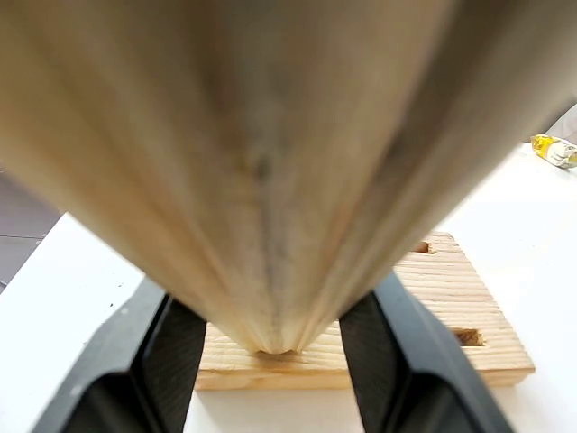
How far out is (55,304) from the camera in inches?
7.33

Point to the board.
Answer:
(498, 353)

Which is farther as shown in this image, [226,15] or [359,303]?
[359,303]

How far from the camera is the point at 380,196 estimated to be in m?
0.043

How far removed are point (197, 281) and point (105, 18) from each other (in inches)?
1.82

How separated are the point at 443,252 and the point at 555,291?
15.0 cm

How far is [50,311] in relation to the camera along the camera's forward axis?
0.182 meters

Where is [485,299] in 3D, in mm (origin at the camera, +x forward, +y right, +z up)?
(168, 124, -41)

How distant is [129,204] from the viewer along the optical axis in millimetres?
42

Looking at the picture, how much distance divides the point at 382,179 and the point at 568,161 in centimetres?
65.0

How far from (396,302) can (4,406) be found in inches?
8.09

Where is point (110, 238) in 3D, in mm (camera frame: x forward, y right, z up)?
(47, -30, -1)

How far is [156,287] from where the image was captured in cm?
6.7

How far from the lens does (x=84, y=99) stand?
0.032 meters

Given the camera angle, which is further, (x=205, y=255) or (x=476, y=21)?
(x=205, y=255)

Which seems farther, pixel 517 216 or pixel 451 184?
pixel 517 216

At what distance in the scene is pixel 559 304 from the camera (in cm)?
23.5

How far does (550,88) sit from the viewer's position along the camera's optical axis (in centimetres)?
3.5
